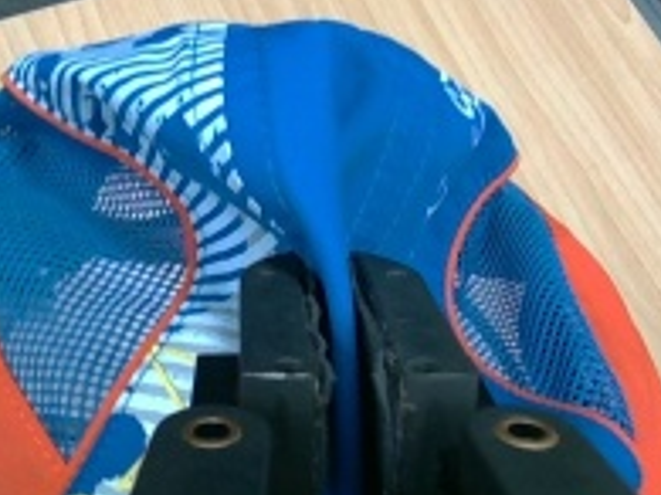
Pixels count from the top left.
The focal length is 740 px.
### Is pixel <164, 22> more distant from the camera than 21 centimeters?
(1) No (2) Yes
(2) Yes

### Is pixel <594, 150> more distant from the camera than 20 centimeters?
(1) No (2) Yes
(2) Yes

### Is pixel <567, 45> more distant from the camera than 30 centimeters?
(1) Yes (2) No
(1) Yes

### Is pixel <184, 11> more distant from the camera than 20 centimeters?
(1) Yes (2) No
(1) Yes

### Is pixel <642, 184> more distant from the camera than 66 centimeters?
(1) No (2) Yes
(1) No

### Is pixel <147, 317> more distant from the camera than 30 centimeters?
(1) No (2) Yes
(1) No

